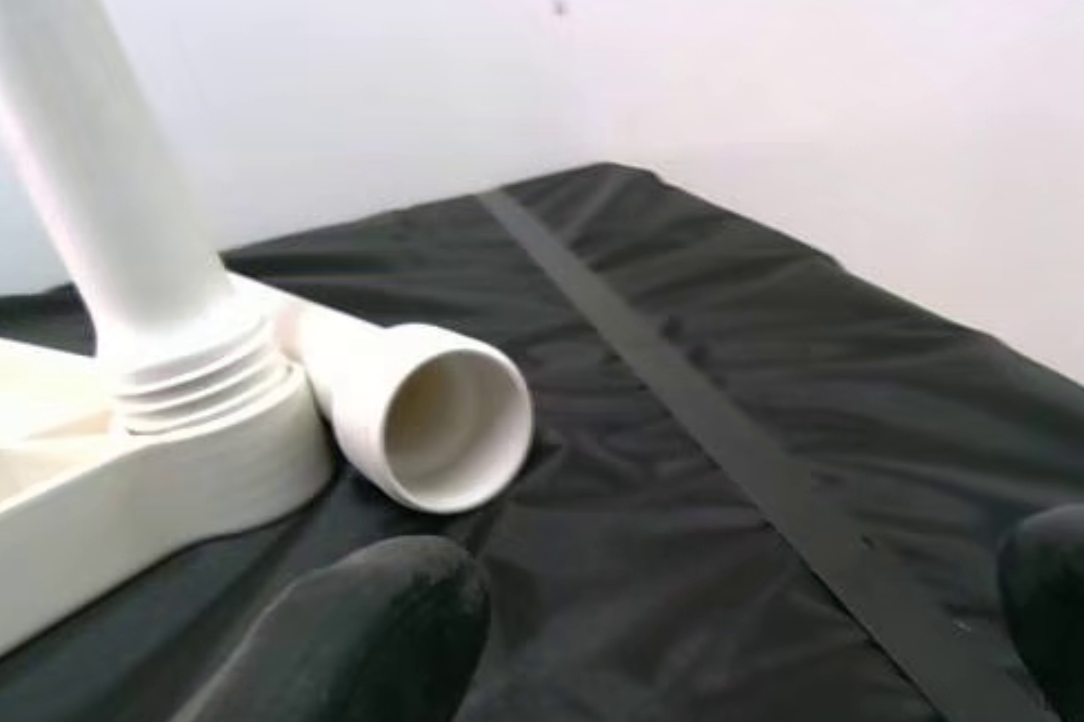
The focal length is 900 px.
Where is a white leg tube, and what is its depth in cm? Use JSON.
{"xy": [187, 354], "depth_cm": 26.4}
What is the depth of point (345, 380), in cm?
27.6
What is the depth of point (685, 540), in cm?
25.4
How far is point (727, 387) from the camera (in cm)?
33.4
